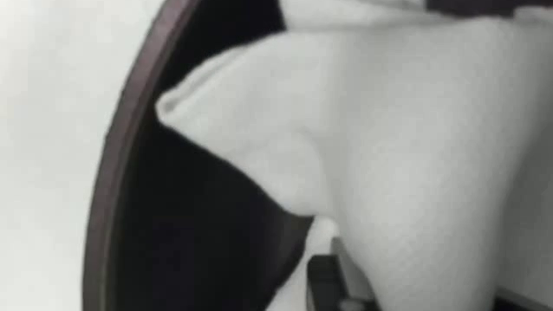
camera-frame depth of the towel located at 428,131 5.0 in.
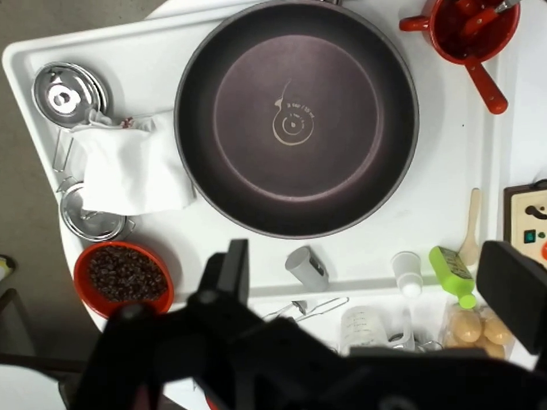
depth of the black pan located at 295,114 22.9 in.
